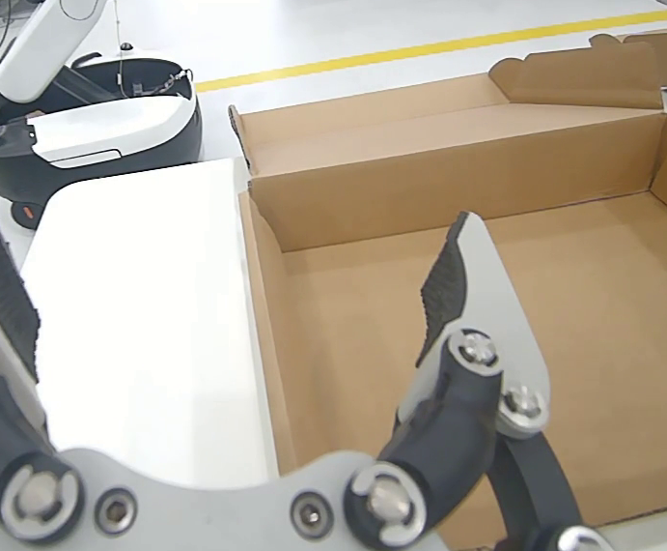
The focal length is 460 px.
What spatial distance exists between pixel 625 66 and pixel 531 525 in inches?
16.88

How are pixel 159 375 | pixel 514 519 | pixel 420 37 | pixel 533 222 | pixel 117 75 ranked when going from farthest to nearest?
pixel 420 37 → pixel 117 75 → pixel 533 222 → pixel 159 375 → pixel 514 519

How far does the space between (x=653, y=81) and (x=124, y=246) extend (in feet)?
1.427

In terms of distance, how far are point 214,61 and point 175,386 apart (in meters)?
2.107

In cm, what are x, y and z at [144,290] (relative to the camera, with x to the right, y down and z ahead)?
(-14.7, 1.5, 35.1)

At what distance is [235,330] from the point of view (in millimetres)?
337

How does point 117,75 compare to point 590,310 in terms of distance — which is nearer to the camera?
point 590,310

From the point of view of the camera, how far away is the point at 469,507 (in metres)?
0.260

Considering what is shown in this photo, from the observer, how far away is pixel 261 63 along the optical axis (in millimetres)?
2028

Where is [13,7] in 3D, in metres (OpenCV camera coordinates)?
(-2.300, -1.940, 2.669)

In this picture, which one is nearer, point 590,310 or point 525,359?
point 525,359

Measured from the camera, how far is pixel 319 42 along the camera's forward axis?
212.9 cm

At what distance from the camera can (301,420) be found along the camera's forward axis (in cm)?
23.2

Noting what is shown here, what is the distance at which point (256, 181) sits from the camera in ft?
1.079

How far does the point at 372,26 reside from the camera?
2207mm

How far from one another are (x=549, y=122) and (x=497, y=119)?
0.055 metres

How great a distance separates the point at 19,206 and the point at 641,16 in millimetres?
2700

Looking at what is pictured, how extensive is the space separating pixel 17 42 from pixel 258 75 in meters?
1.105

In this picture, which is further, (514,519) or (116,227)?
(116,227)

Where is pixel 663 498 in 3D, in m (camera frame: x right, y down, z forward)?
(0.154, 0.104, 0.268)

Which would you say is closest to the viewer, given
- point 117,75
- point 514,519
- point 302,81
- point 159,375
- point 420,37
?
point 514,519

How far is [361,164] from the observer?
13.39 inches

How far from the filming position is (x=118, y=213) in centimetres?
40.2
